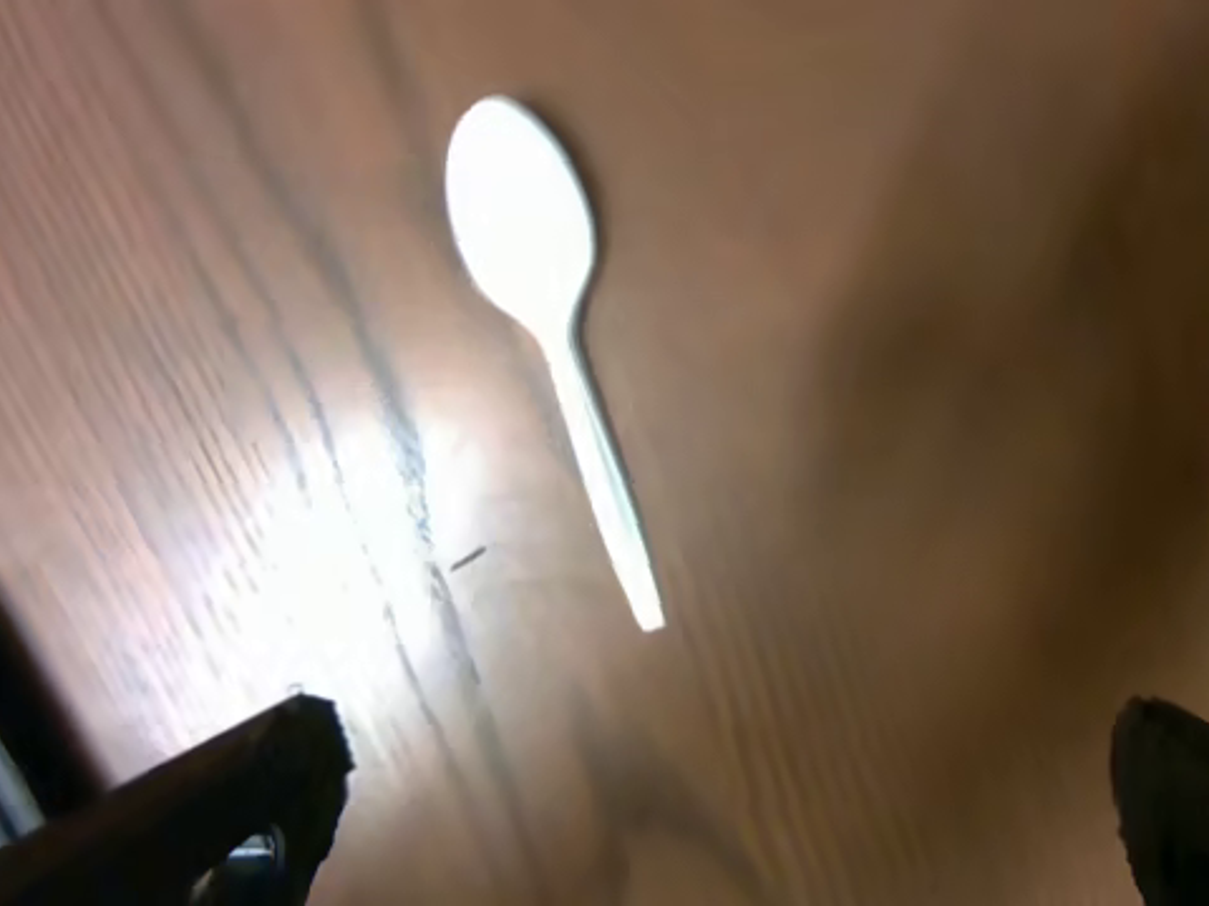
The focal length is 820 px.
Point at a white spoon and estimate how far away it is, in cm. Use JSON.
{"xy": [515, 192], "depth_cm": 24.3}
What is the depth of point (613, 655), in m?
0.28
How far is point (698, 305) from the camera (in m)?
0.26
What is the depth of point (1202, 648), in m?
0.28
